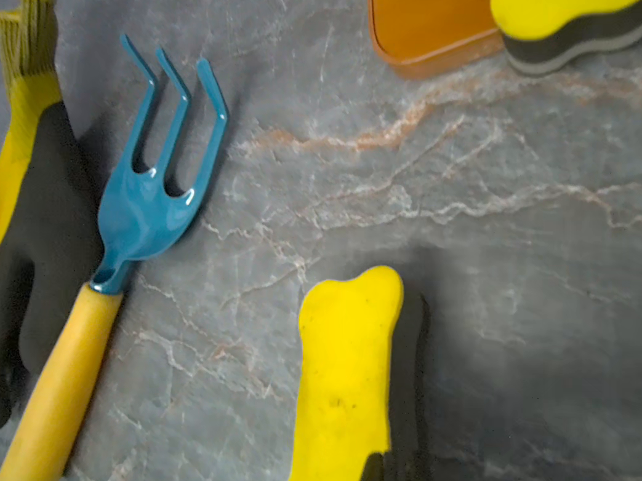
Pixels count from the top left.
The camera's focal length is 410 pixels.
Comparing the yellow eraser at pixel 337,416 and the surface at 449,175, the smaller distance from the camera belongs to the yellow eraser at pixel 337,416.
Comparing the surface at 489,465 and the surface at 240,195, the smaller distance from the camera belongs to the surface at 489,465.
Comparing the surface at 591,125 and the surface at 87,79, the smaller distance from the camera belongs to the surface at 591,125.
